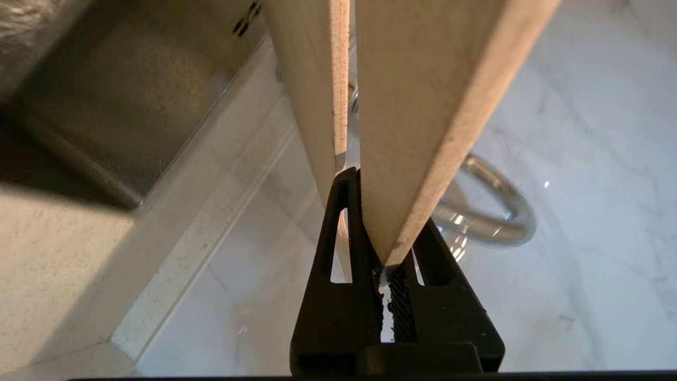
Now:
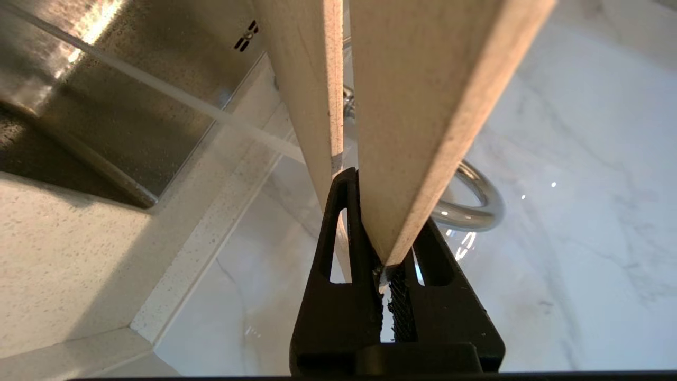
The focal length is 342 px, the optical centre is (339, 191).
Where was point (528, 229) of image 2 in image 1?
[548, 237]
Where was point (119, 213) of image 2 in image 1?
[96, 218]
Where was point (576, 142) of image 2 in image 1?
[599, 145]
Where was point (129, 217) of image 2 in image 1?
[109, 222]
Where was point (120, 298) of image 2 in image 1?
[98, 312]
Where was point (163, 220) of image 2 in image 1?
[149, 224]
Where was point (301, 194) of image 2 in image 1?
[302, 196]
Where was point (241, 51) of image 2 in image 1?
[240, 36]
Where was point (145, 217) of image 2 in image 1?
[128, 222]
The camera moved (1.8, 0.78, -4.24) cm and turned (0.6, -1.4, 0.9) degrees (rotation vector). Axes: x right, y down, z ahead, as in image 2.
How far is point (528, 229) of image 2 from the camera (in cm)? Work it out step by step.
Same point in image 1: (548, 237)
Lens distortion: small
Corrected for the turn = (548, 237) rotated by (-0.6, 1.4, -0.9) degrees = (561, 238)
Shift in x = 561 - 528 = 33 px
Pixels from centre = 561 - 339 = 222 px
Depth = (focal length * move right - pixels from centre * move ahead) / shift = (342 * 1.8 - 222 * (-4.24)) / 33 = (615.6 - (-941.28)) / 33 = 1556.88 / 33 = 47.2 cm
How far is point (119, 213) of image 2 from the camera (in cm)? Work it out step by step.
Same point in image 1: (96, 218)
Lens distortion: small
Corrected for the turn = (96, 218) rotated by (-0.6, 1.4, -0.9) degrees = (109, 225)
Shift in y = 225 - 213 = 12 px
Pixels from centre = 225 - 191 = 34 px
Depth = (focal length * move down - pixels from centre * move ahead) / shift = (342 * 0.78 - 34 * (-4.24)) / 12 = (266.76 - (-144.16)) / 12 = 410.92 / 12 = 34.2 cm
